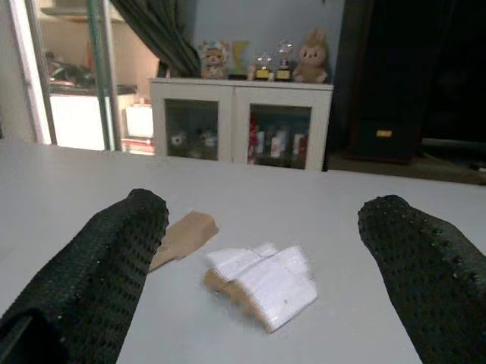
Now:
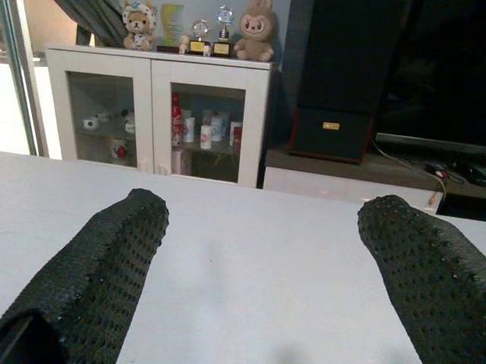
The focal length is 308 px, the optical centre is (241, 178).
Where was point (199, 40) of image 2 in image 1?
[263, 68]
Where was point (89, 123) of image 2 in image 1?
[177, 140]
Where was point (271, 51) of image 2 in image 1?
[325, 75]
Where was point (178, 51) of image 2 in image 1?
[246, 78]
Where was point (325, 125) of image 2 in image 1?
[379, 133]
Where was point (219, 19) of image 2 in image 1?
[281, 51]
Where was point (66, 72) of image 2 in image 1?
[165, 100]
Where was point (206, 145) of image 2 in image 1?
[276, 154]
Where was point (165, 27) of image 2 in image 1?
[235, 60]
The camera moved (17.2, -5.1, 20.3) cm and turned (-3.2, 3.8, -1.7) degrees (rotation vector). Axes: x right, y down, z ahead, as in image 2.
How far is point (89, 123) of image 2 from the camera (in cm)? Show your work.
Same point in image 1: (177, 140)
Lens distortion: small
Without the rotation = (177, 140) rotated by (3.2, -3.8, 1.7) degrees = (156, 119)
Disparity in x = 156 − 89 = 67 px
Pixels from centre = 156 − 241 = -85 px
Depth = (focal length × move right − pixels from centre × move ahead) / disparity = (308 × 17.2 − (-85) × 20.3) / 67 = (5297.6 − (-1725.5)) / 67 = 7023.1 / 67 = 104.8 cm
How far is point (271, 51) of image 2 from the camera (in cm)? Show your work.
Same point in image 1: (325, 75)
Lens distortion: small
Without the rotation = (325, 75) rotated by (3.2, -3.8, 1.7) degrees = (308, 60)
Disparity in x = 308 − 271 = 37 px
Pixels from centre = 308 − 241 = 67 px
Depth = (focal length × move right − pixels from centre × move ahead) / disparity = (308 × 17.2 − 67 × 20.3) / 37 = (5297.6 − 1360.1) / 37 = 3937.5 / 37 = 106.4 cm
